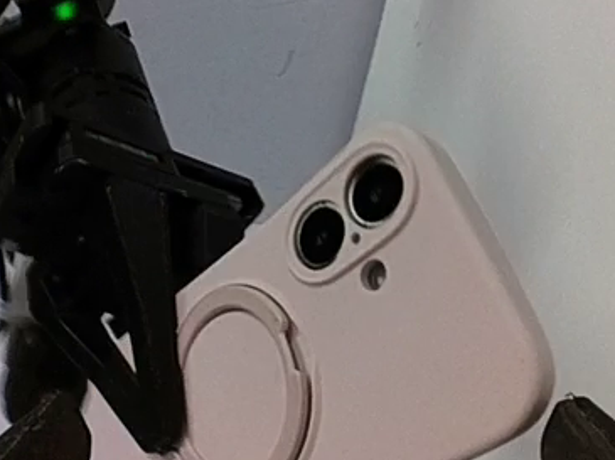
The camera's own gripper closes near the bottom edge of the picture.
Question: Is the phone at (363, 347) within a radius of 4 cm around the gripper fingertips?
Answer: yes

